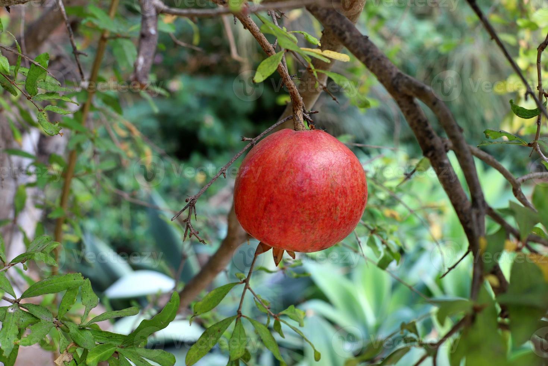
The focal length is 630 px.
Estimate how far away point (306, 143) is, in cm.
42.0
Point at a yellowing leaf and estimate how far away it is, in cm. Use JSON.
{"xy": [329, 54], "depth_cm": 44.0}
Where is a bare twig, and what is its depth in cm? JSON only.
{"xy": [219, 174], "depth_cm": 40.6}
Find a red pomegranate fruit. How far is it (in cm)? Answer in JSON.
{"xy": [299, 190], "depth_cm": 40.9}
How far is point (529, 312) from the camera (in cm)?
34.0
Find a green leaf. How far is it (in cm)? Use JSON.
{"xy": [54, 285], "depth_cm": 44.3}
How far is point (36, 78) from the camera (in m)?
0.448
